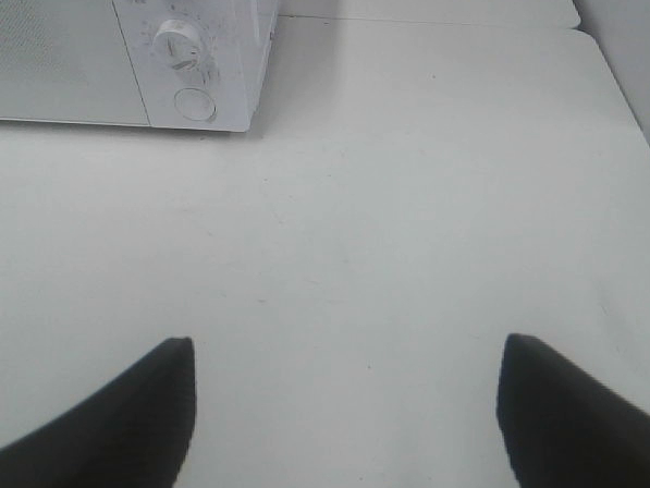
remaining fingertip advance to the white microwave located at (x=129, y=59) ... 38.5 cm
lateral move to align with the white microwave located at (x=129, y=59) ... 17.5 cm left
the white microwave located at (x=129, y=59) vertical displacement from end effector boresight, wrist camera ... 4.6 cm up
